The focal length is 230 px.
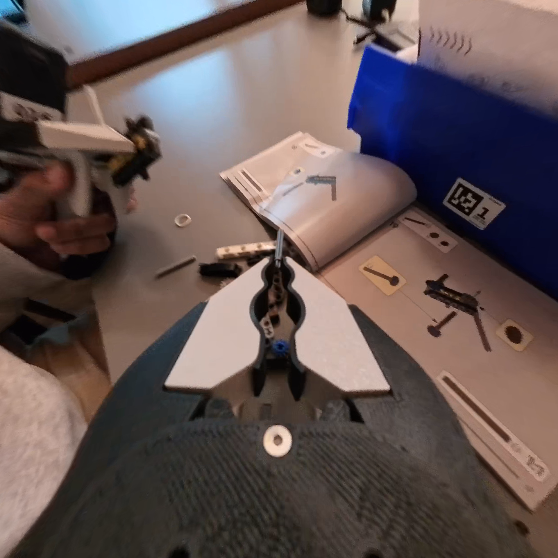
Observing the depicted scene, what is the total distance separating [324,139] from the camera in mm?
305

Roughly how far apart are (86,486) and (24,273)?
0.250m

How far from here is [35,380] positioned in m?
0.187

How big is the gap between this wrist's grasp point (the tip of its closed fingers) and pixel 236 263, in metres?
0.074

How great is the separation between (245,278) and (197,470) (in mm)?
74

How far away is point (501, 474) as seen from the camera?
0.134 meters

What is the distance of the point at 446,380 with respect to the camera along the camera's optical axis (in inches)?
6.28

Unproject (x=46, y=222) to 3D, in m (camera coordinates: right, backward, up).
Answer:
(-0.193, -0.195, 0.047)

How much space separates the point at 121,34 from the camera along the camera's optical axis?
49.6cm

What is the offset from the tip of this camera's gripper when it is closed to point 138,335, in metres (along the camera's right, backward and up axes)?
(-0.124, -0.054, -0.064)

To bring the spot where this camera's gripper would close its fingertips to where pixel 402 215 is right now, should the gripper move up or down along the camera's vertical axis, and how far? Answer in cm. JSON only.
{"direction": "up", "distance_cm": 4.8}

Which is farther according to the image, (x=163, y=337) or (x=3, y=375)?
(x=3, y=375)

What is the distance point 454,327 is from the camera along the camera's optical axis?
0.175 metres

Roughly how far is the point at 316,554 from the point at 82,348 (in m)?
0.309

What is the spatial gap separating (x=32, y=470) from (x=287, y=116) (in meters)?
0.437

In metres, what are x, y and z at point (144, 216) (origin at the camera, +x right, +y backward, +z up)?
(-0.159, -0.277, 0.074)

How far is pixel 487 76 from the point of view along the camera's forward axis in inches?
5.65

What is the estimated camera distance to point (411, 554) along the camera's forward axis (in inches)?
1.45

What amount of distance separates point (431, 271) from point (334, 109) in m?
0.276

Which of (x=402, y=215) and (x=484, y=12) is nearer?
(x=484, y=12)

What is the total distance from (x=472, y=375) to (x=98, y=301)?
1.043 feet

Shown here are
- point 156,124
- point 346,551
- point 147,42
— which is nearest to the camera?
point 346,551

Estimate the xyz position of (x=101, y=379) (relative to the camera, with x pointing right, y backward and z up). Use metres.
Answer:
(-0.169, -0.223, -0.096)

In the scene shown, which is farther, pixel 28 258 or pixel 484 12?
pixel 28 258

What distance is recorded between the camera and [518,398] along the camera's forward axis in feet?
0.492

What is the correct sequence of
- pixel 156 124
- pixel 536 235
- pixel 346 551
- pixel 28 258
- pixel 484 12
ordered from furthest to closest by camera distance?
pixel 156 124, pixel 28 258, pixel 536 235, pixel 484 12, pixel 346 551

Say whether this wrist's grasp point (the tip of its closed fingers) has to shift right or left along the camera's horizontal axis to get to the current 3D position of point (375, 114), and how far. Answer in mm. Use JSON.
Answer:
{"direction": "right", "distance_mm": 91}
